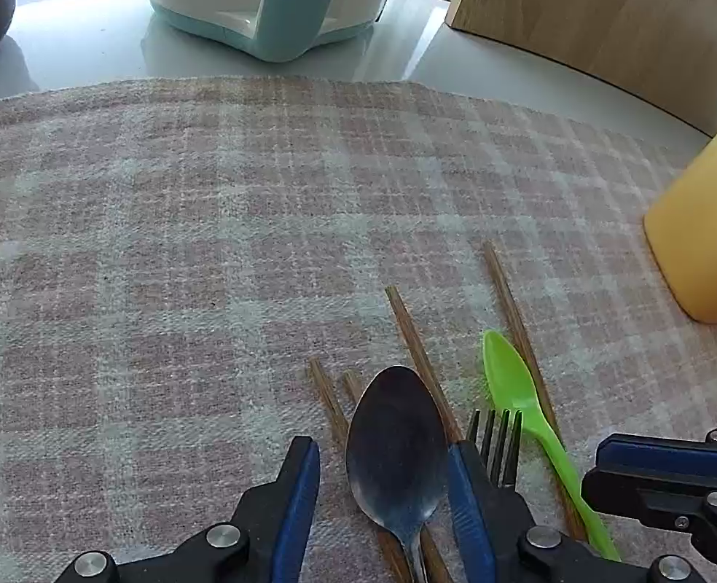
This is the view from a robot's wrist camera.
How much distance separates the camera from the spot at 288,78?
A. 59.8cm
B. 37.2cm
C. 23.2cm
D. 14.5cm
C
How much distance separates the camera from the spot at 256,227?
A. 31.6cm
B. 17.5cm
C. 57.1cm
B
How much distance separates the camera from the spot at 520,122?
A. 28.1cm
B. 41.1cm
A
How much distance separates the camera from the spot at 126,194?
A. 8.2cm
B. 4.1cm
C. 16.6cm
C
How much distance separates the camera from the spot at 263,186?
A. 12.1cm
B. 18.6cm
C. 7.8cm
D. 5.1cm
B
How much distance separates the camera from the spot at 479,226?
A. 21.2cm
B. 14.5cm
A
